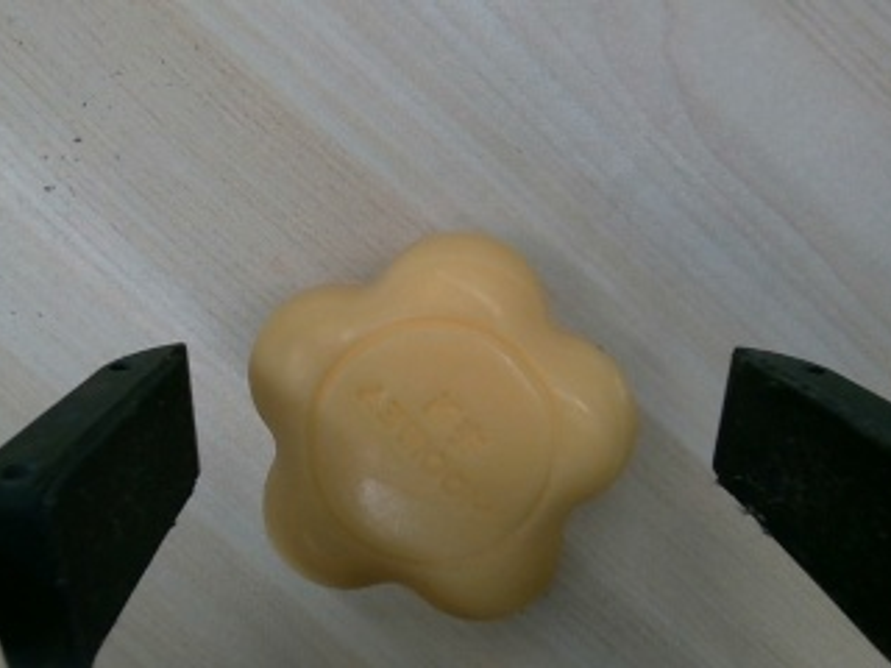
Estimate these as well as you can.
The soap is approximately 0.058 m in width.
The soap sits 0.094 m from the camera.
